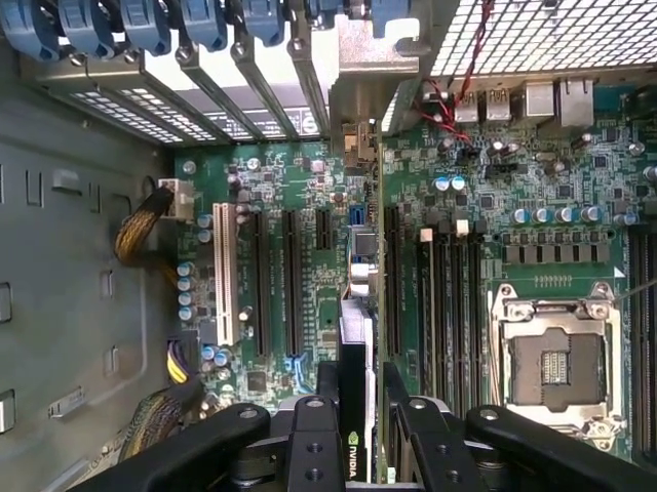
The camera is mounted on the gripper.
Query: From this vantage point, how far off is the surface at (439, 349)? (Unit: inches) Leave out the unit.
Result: 9.6
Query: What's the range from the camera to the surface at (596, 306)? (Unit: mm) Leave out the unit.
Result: 234
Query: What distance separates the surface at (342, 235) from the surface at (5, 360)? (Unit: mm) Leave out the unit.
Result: 169
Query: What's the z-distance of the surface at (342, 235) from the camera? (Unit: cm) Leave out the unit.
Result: 24.7
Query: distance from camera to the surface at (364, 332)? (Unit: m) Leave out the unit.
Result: 0.142
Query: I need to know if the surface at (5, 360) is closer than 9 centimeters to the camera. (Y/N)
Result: N.
